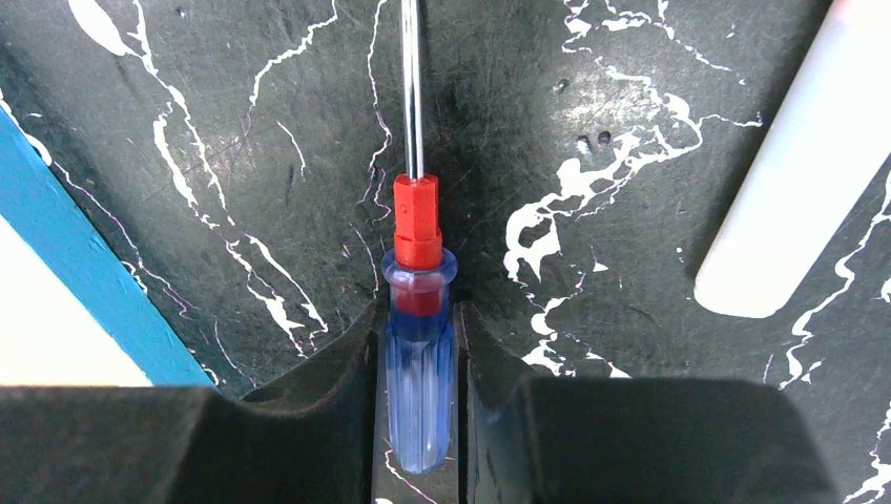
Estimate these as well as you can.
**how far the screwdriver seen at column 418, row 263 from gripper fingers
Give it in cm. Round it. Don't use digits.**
Three centimetres.

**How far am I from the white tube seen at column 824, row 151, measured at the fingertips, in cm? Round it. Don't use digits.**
Eleven centimetres.

